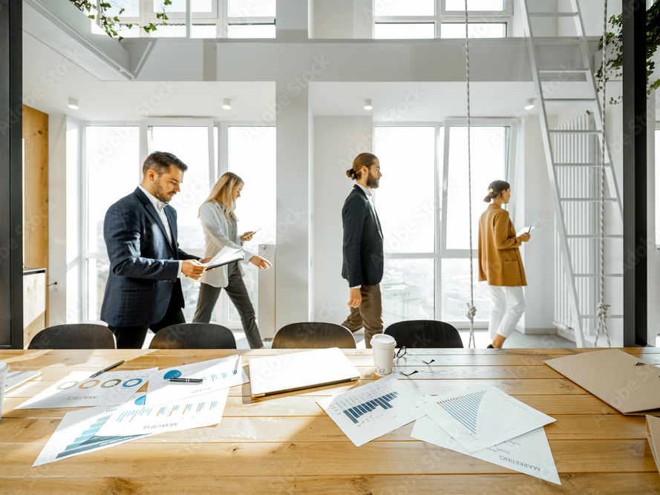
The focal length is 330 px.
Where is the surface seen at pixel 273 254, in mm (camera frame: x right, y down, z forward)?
(-618, 82, 3556)

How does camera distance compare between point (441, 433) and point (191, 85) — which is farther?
point (191, 85)

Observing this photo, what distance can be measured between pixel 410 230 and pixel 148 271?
9.92ft

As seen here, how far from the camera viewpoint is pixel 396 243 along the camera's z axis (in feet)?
13.1

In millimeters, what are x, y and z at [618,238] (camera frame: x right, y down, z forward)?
(2571, -79, 2906)

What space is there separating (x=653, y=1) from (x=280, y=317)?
12.8ft

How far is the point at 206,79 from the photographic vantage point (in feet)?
9.41

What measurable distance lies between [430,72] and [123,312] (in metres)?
3.00

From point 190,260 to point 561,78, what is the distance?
3.39m

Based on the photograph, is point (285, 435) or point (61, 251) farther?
point (61, 251)

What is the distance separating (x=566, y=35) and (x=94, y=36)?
4.50 m

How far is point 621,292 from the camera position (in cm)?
293

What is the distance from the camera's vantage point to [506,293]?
118 inches

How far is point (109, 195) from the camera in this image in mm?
3920

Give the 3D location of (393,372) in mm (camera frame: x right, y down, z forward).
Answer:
(222, 440, 1146)

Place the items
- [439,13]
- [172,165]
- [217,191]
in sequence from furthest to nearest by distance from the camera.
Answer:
[439,13] → [217,191] → [172,165]

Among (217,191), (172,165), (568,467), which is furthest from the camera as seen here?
(217,191)

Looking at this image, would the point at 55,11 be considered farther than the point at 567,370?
Yes

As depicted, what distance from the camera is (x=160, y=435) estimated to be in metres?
0.79

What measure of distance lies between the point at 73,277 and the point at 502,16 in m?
5.78

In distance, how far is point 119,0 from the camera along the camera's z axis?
295 centimetres

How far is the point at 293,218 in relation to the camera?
2.94m

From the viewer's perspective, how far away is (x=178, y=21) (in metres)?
3.32
